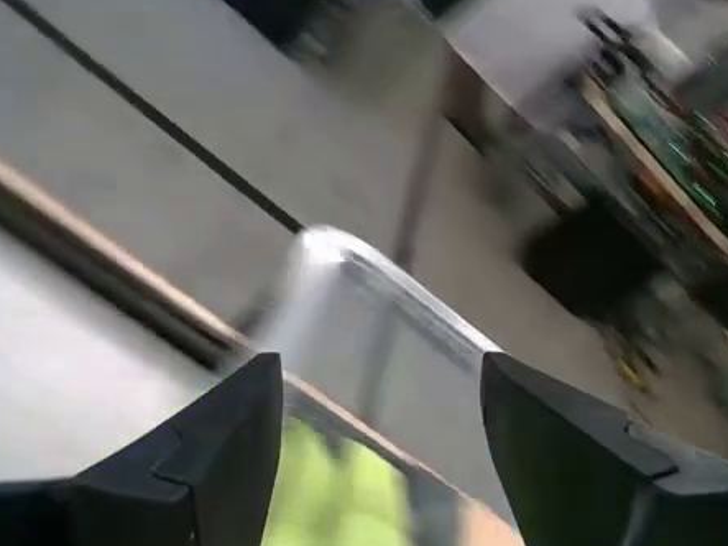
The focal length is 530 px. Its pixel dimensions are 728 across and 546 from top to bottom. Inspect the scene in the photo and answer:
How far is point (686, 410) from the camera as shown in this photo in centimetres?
354.1

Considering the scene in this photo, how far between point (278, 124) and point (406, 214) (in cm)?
74.4

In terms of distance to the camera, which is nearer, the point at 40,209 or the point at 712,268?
the point at 40,209

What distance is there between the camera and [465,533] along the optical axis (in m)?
0.387

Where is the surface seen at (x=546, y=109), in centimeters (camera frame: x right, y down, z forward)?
(112.7, -101.4, 340.0)

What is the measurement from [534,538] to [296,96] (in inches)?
102.48

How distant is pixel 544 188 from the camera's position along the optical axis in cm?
341.2

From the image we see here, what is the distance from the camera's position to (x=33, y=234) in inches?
12.56

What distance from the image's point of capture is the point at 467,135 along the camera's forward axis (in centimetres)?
383.2

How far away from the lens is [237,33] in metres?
2.474

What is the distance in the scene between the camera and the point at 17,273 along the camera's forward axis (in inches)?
11.85

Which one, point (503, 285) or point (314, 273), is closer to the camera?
point (314, 273)

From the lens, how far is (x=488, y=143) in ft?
12.365

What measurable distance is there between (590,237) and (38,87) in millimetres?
2702

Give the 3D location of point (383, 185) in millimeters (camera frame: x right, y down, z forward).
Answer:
(92, -425, 2619)

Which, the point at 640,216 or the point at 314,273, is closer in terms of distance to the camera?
the point at 314,273

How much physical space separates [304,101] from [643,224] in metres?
2.040

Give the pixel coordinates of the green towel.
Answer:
[321, 502]
